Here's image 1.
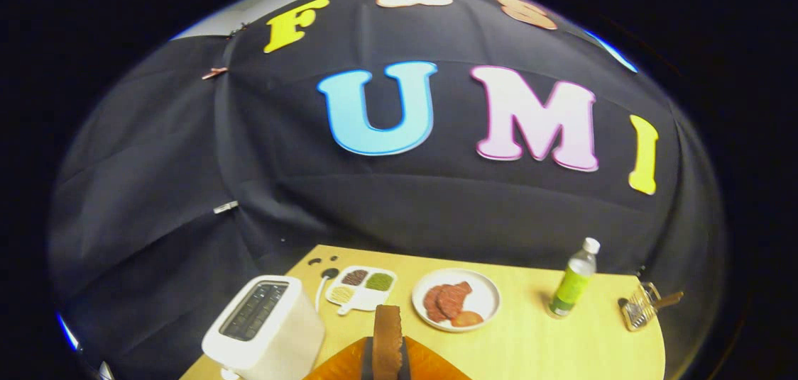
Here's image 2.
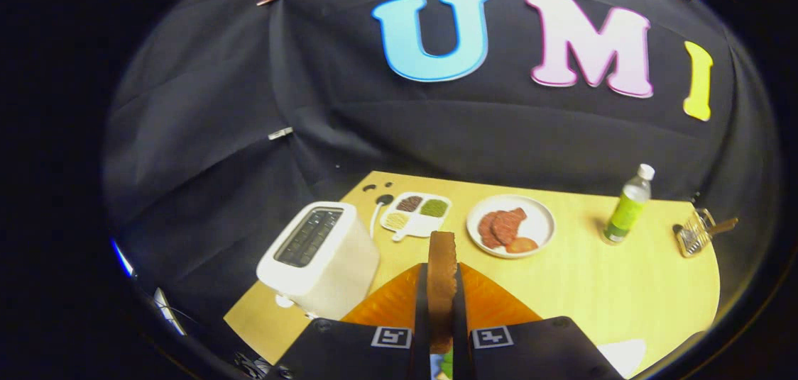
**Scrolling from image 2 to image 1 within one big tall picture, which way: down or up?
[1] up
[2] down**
1

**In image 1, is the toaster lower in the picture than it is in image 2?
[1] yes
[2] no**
1

